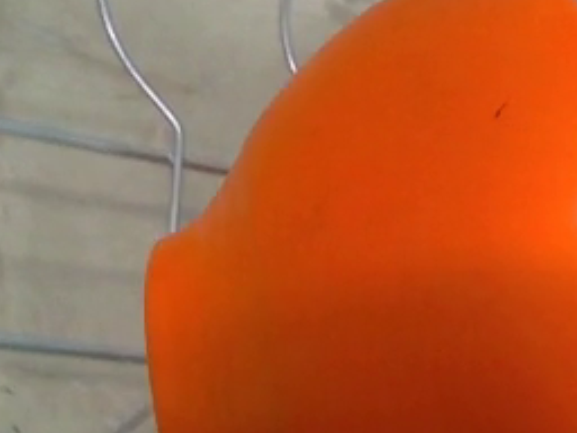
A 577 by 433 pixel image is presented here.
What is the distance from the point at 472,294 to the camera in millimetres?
92

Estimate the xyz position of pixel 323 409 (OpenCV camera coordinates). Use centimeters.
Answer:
(0.4, 2.0, 10.2)

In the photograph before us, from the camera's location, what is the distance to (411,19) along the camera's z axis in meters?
0.112

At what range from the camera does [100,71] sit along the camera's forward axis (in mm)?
257

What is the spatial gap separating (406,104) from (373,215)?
0.043ft

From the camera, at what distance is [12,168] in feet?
0.796

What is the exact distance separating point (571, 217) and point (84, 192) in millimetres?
172

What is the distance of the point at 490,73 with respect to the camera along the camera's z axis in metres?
0.100

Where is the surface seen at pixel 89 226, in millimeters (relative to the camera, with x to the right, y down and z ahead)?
(-45, 3, 242)

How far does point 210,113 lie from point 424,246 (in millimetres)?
172

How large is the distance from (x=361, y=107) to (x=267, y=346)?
0.091 ft

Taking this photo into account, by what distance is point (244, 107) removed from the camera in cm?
26.5

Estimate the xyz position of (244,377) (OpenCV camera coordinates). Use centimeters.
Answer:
(-0.4, 1.8, 10.9)

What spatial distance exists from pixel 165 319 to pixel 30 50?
15.1 centimetres

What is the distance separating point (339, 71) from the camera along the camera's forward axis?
0.377 feet

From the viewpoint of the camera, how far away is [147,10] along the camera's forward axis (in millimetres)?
267

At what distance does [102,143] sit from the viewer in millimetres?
249
